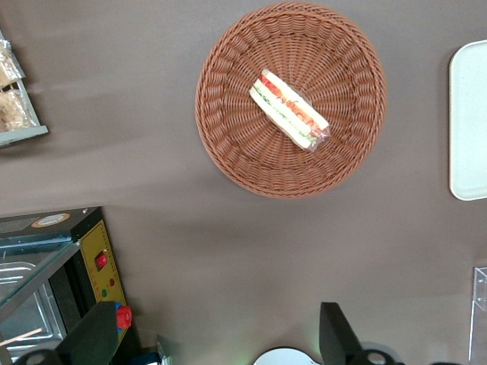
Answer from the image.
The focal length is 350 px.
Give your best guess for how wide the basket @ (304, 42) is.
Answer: approx. 28.7 centimetres
